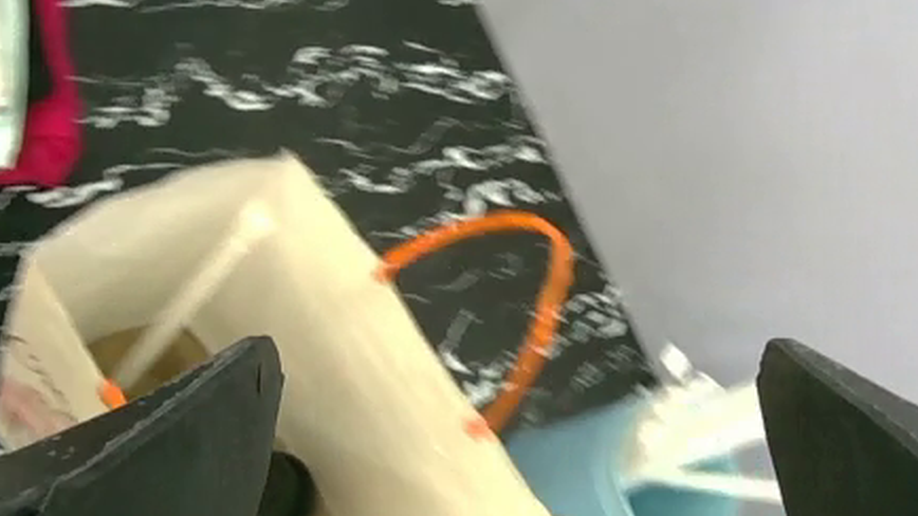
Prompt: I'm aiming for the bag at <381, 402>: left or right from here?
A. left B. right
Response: A

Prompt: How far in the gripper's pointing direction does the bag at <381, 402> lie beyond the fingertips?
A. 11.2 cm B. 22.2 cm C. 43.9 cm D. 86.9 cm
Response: A

